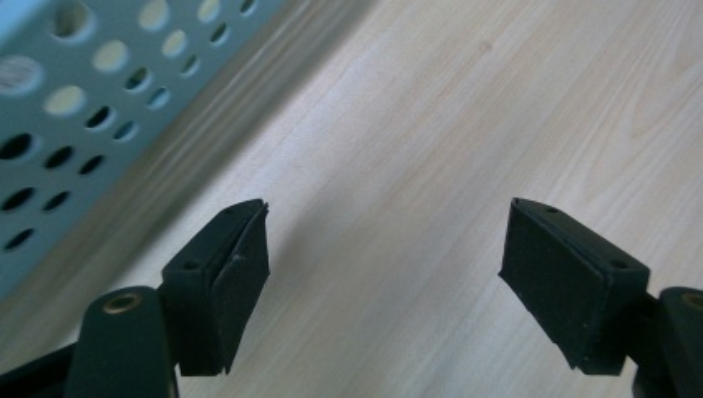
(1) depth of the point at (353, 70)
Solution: 0.152 m
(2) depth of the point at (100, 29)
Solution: 0.079 m
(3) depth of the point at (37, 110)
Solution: 0.080 m
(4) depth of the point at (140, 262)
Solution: 0.135 m
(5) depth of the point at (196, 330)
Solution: 0.067 m
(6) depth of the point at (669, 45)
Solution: 0.177 m
